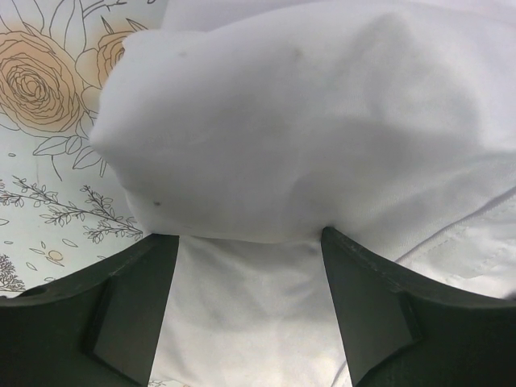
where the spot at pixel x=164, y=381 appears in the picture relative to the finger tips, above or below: Below
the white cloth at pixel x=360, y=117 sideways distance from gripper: Right 4.5 centimeters
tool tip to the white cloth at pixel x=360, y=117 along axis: 2.4 centimeters
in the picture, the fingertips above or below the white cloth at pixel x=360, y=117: Below
